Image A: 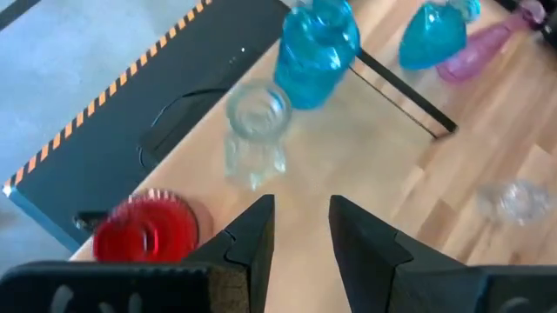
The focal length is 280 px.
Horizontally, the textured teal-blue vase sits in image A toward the right.
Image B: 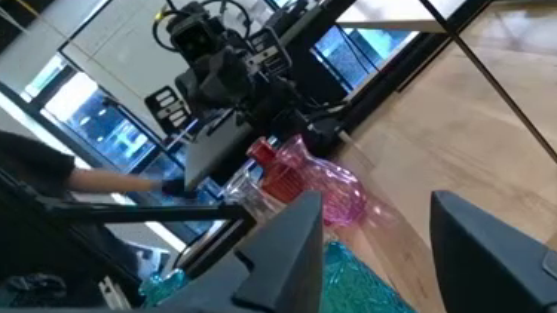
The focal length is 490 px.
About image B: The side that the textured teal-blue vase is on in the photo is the right.
